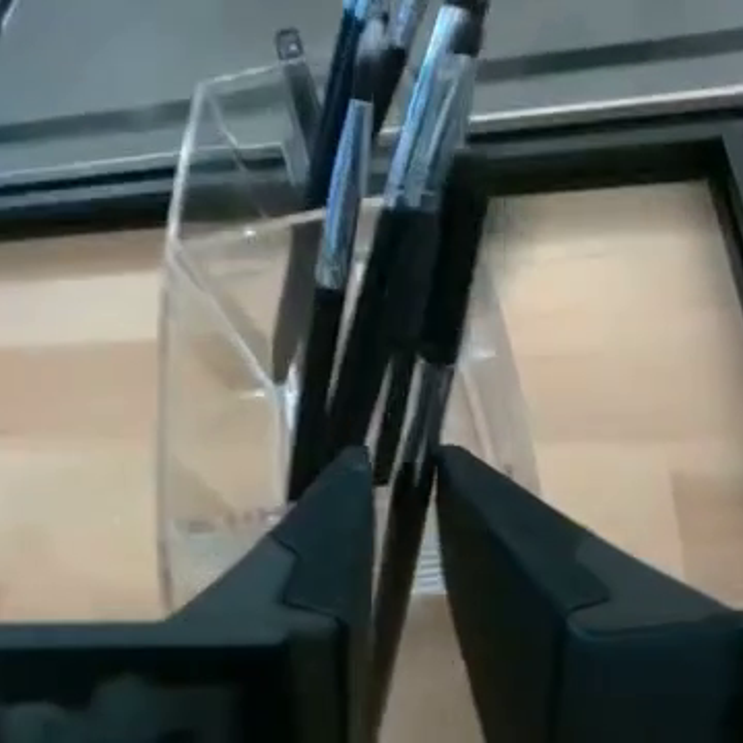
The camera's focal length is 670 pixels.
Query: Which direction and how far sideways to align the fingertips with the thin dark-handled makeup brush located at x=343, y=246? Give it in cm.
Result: 1.2 cm left
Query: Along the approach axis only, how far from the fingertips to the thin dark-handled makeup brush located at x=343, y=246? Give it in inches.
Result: 1.6 in
